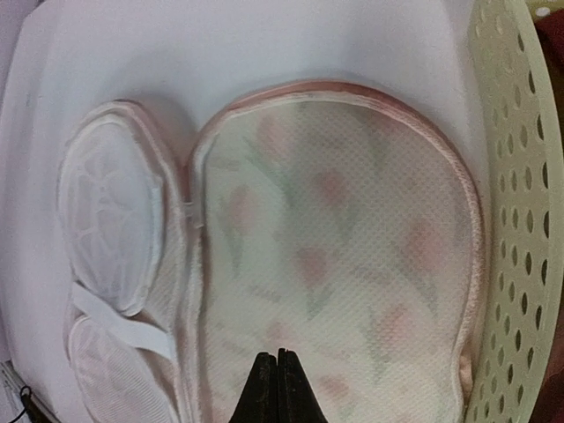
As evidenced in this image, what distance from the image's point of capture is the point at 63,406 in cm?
31.5

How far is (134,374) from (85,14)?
1.281 feet

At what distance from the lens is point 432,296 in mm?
141

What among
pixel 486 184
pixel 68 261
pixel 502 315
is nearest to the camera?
pixel 502 315

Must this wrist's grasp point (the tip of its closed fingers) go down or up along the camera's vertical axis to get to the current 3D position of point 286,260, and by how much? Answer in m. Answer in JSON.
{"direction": "up", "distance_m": 0.024}

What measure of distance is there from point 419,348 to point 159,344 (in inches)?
6.43

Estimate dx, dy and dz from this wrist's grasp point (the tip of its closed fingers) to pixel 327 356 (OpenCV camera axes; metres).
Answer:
(0.030, 0.034, 0.069)

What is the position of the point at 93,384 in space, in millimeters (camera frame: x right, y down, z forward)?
(-187, 177, 239)

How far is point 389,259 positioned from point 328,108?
8.6 centimetres

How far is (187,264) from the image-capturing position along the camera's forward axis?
174 mm

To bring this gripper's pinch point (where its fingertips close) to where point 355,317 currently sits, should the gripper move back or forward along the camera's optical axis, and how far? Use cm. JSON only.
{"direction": "forward", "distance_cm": 6.3}

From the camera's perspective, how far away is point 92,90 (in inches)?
9.43

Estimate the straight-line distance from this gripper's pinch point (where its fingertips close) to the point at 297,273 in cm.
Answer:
7.7

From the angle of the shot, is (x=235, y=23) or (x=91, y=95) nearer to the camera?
(x=235, y=23)

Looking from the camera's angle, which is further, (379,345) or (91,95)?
(91,95)

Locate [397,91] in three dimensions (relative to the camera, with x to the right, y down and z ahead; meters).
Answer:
(0.065, -0.065, 0.145)

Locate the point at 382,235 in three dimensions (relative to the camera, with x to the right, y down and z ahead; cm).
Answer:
(5.5, 1.2, 14.9)

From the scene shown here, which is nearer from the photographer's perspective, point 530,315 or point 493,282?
point 530,315

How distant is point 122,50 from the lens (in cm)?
22.3

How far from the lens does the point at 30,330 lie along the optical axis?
329mm

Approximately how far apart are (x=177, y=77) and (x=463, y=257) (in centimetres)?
21.7

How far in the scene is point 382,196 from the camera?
5.82 inches

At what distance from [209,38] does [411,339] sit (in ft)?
0.761

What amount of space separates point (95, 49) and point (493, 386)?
0.398m

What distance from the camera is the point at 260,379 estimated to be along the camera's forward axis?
0.075m

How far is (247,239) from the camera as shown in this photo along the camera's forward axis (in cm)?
17.9

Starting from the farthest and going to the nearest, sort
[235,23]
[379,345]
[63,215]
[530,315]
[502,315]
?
[63,215]
[235,23]
[379,345]
[502,315]
[530,315]
